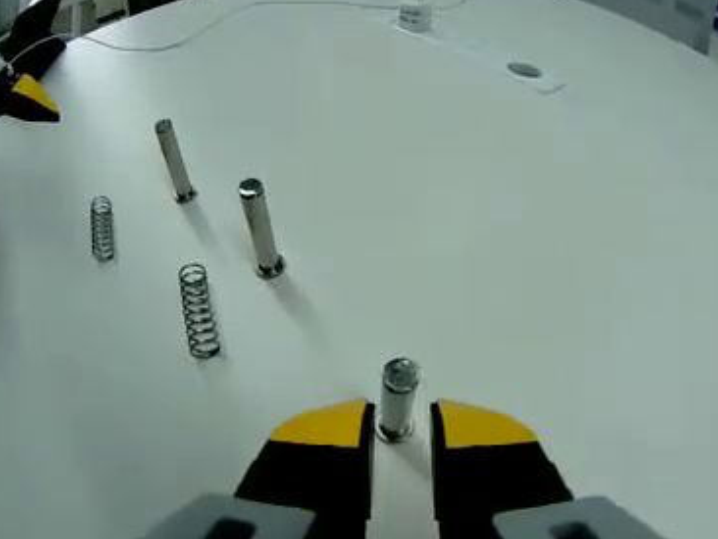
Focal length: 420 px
Checking: how far is the spot at pixel x=571, y=267 from my camera right now (cm)? Answer in a sentence.
The camera's distance to the spot at pixel x=571, y=267 comes out to 22.0 cm.
Checking: how far is the spot at pixel x=252, y=418 from my camera right now (cm)? Answer in a sentence.
The camera's distance to the spot at pixel x=252, y=418 comes out to 17.2 cm.
Checking: how far is the spot at pixel x=638, y=83 from my camera right now (cm)? Answer in a sentence.
The camera's distance to the spot at pixel x=638, y=83 comes out to 40.2 cm.
Checking: how far is the spot at pixel x=452, y=271 from my camera right now (cm)? Answer in a sentence.
The camera's distance to the spot at pixel x=452, y=271 comes out to 22.2 cm.
Checking: how far is the spot at pixel x=153, y=275 from my camera right now (cm)? Answer in a sentence.
The camera's distance to the spot at pixel x=153, y=275 comes out to 22.2 cm.
Checking: how far is the spot at pixel x=567, y=224 from my camera right now (cm)? Answer in a sentence.
The camera's distance to the spot at pixel x=567, y=224 comes out to 24.3 cm.
